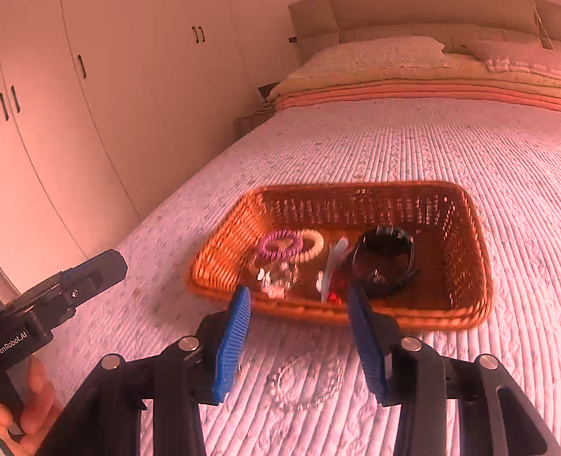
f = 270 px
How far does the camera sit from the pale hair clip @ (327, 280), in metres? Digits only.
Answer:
0.264
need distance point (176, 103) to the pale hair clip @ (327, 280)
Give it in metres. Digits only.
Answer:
1.472
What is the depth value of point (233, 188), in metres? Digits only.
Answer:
0.562
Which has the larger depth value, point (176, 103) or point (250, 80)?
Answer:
point (250, 80)
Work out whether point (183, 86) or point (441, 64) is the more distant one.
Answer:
point (183, 86)
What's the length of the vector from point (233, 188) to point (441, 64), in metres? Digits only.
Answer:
0.937
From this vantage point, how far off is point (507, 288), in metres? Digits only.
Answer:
0.201
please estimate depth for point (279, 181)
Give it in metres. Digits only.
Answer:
0.531
